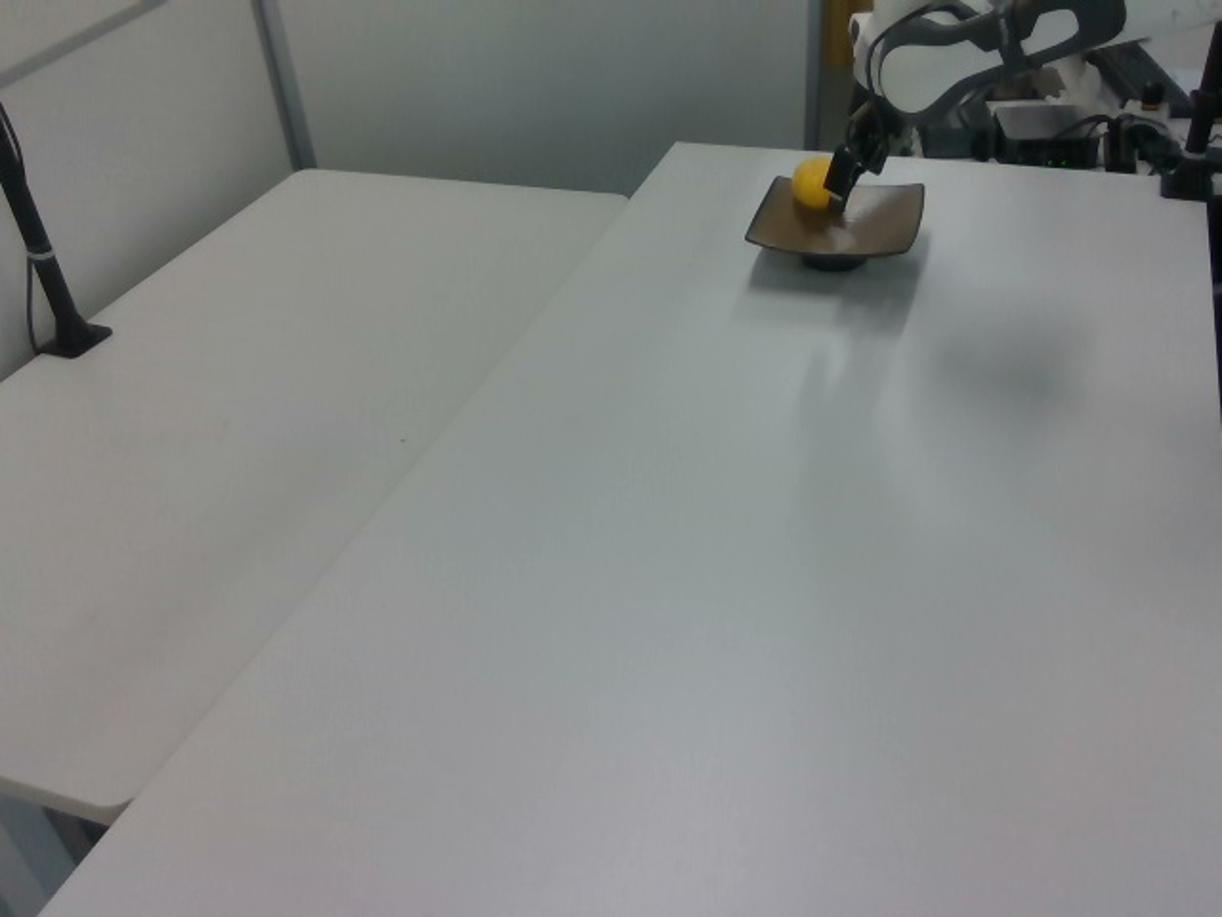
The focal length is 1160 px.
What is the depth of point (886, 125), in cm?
133.5
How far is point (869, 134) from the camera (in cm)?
135.0
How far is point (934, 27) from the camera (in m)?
1.128
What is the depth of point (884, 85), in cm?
116.8
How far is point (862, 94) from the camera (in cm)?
132.2
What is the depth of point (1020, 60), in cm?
106.6
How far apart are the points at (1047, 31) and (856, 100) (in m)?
0.320
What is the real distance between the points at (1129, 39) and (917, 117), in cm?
21.1
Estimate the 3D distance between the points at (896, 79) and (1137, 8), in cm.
22.9
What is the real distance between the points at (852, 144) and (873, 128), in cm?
3.0
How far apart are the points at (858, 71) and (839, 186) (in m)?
0.135
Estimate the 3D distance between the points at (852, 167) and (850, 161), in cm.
0.8
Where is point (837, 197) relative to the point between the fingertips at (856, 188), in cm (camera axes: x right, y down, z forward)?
-3.3, 2.3, -4.7
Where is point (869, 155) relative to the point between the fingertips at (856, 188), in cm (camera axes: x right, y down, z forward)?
-0.2, -1.9, -8.3
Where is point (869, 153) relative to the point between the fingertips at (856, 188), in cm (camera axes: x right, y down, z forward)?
-0.2, -2.1, -8.3
